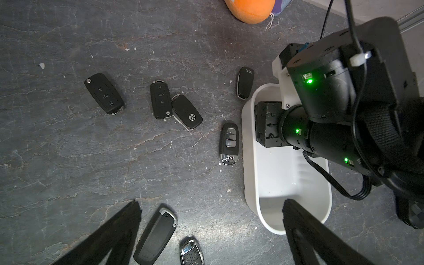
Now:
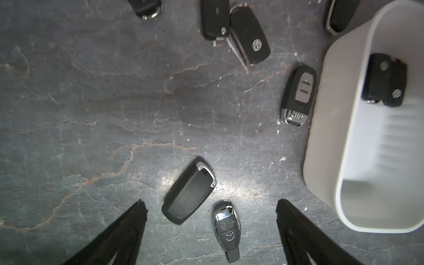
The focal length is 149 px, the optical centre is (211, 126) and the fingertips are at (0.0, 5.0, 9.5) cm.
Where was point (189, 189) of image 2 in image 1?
[154, 233]
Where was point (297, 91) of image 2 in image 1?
[226, 140]
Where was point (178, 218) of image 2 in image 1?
[148, 261]
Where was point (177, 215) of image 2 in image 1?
[146, 258]
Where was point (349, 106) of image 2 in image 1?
[251, 149]
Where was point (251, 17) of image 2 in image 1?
[186, 100]
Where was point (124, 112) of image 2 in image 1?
[99, 181]
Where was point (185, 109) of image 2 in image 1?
[147, 169]
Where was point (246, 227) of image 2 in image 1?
[210, 256]
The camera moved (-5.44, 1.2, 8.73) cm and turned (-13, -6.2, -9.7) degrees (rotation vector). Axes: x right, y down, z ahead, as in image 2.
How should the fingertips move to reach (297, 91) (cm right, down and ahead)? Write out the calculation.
Same point in image 1: (226, 140)
Lens distortion: small
Corrected for the turn = (226, 140) rotated by (13, 6.2, 9.7) degrees = (243, 110)
Parallax in x = 243 - 297 = -54 px
Pixels from centre = 243 - 211 = 32 px
Depth = (focal length * move right - pixels from centre * move ahead) / parallax = (149 * (-5.44) - 32 * 8.73) / (-54) = (-810.56 - 279.36) / (-54) = -1089.92 / (-54) = 20.2 cm
Right of the camera ≈ 11.7 cm
Down from the camera ≈ -4.5 cm
From the fingertips = (right, down, depth) - fingertips = (11.7, -4.5, 20.2) - (0.0, 5.0, 9.5) = (11.7, -9.5, 10.7) cm
If I closed now, would that point be between the fingertips? no
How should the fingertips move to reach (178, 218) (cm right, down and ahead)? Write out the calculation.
Same point in image 1: (148, 261)
Lens distortion: small, but non-square pixels can throw off triangulation
Depth by eye ≈ 18.6 cm
Right of the camera ≈ -4.1 cm
Down from the camera ≈ 10.8 cm
From the fingertips = (right, down, depth) - fingertips = (-4.1, 10.8, 18.6) - (0.0, 5.0, 9.5) = (-4.1, 5.8, 9.1) cm
If I closed now, would that point be between the fingertips? no
